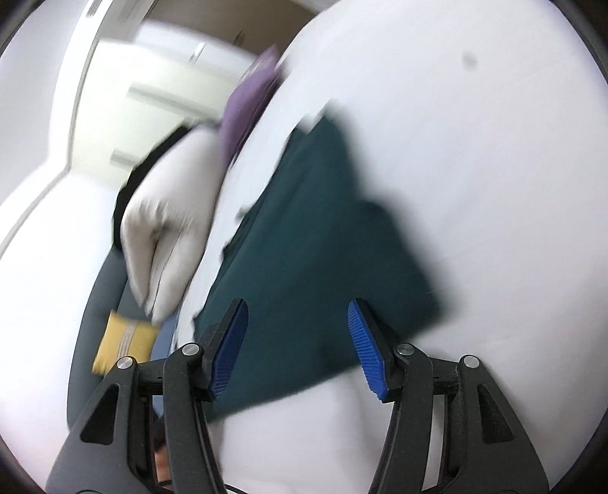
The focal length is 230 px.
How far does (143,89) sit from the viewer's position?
1420mm

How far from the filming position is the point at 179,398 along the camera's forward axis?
0.050 meters

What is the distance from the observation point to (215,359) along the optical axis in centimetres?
7.3

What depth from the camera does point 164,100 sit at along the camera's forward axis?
5.205 ft

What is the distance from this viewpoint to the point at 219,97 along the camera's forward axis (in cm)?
174.7

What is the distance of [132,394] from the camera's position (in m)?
0.049

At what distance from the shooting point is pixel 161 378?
0.060 metres

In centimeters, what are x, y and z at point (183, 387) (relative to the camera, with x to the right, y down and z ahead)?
(-3.4, 4.2, 5.5)

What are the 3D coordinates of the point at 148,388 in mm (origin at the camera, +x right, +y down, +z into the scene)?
(-51, 48, 57)

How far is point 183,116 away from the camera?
176.5 cm

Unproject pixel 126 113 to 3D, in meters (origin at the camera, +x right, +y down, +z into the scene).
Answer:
(-1.639, -1.281, 1.513)

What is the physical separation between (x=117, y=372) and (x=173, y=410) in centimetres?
3.2

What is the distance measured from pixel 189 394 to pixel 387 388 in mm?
61

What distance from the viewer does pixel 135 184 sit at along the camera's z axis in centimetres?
79.9
